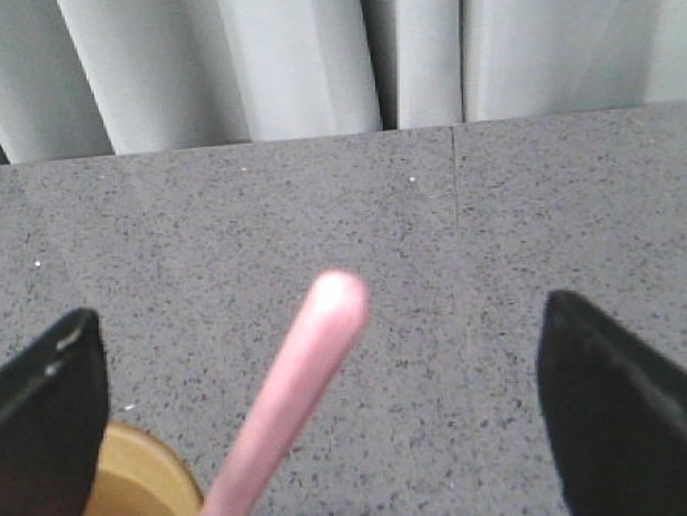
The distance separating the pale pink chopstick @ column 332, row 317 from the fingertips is 20 mm.
